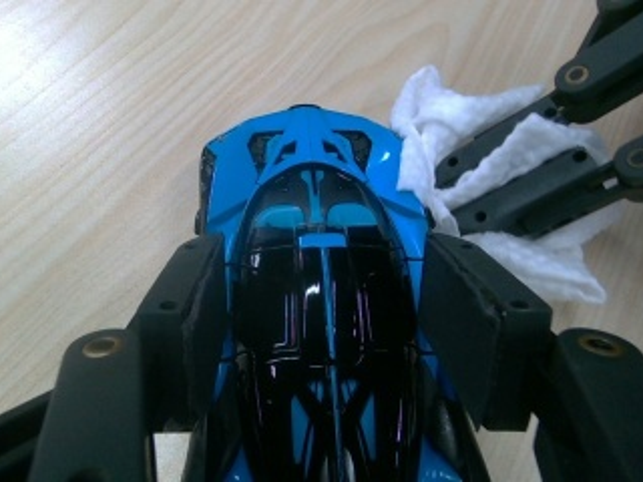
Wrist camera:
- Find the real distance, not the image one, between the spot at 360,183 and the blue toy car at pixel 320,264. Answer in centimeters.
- Straight line: 3.8 cm.
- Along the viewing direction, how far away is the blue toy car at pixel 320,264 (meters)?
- Depth: 0.102 m.
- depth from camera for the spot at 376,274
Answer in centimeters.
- It's roughly 9.6 cm from the lens.
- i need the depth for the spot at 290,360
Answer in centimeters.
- Roughly 8.5 cm.
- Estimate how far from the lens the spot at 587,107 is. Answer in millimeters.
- It's roughly 128 mm from the lens.
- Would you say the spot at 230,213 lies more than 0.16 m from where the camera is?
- no
